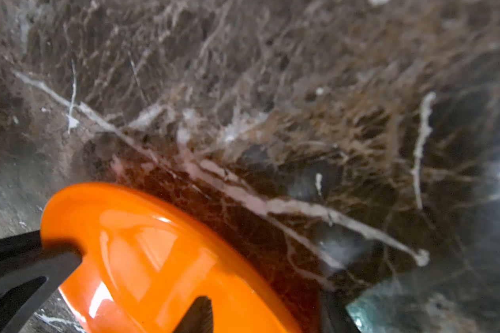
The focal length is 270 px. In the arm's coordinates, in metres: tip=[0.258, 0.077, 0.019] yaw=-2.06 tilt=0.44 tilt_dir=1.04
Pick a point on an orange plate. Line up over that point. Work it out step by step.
Orange plate: at (156, 260)
Going straight down, the gripper lands at: (274, 285)
Offset right in the picture ~ -0.055 m
Offset up in the picture ~ -0.007 m (measured parallel to the ground, though from here the point appears above the landing spot)
Picture right, in the arm's axes = (cos(yaw), sin(yaw)) = (cos(-2.06), sin(-2.06)) = (-0.470, -0.883)
Picture up, in the arm's axes = (-sin(yaw), cos(yaw)) = (0.883, -0.470)
Move = offset right * picture right + offset up * picture up = -0.055 * (-0.470, -0.883) + (-0.007) * (0.883, -0.470) = (0.020, 0.052) m
New position = tip + move = (0.258, 0.077) + (0.020, 0.052) = (0.278, 0.129) m
Length of the move = sqrt(0.020**2 + 0.052**2) = 0.056 m
Lined up before moving (within 0.02 m)? 0.056 >= 0.02, so no
